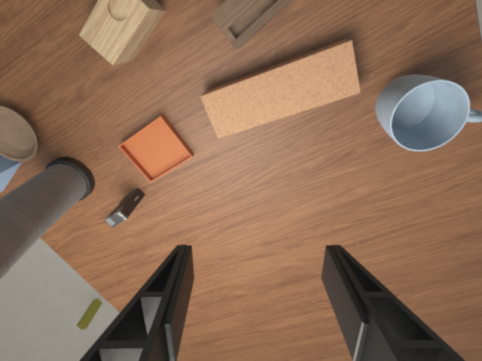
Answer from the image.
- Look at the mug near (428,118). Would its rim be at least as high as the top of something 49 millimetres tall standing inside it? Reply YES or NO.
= YES
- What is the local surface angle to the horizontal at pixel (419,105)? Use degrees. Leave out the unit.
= 0
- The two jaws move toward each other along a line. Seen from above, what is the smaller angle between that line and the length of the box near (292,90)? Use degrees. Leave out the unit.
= 20
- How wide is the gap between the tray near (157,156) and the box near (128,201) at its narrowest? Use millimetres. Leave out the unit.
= 40
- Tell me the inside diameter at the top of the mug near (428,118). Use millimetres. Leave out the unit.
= 88
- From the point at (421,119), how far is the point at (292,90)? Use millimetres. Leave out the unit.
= 207
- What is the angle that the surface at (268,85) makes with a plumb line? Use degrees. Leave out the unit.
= 90
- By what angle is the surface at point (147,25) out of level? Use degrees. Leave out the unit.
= 90
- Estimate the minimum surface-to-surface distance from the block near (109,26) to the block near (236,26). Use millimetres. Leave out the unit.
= 77
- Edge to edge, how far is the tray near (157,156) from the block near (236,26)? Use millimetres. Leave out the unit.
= 167
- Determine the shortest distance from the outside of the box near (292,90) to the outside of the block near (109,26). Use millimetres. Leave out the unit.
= 111
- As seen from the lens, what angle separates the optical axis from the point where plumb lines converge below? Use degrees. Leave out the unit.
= 30
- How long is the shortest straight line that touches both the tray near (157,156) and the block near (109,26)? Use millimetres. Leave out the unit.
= 90
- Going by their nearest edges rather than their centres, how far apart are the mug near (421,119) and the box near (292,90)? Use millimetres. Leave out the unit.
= 34
